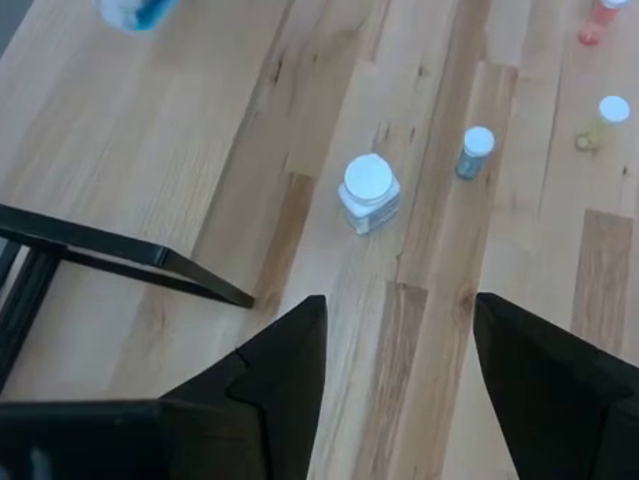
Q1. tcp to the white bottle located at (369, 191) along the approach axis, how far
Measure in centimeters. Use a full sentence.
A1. The remaining forward travel before the fingers are even with the white bottle located at (369, 191) is 25.4 centimeters.

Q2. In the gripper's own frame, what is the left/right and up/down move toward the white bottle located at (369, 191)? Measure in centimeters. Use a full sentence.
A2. Move the gripper 0.3 centimeters to the left and 3.2 centimeters down.

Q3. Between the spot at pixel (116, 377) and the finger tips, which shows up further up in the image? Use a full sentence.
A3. In the image, the finger tips appear further up.

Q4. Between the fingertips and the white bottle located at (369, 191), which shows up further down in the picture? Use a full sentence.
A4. The fingertips are further down in the picture.

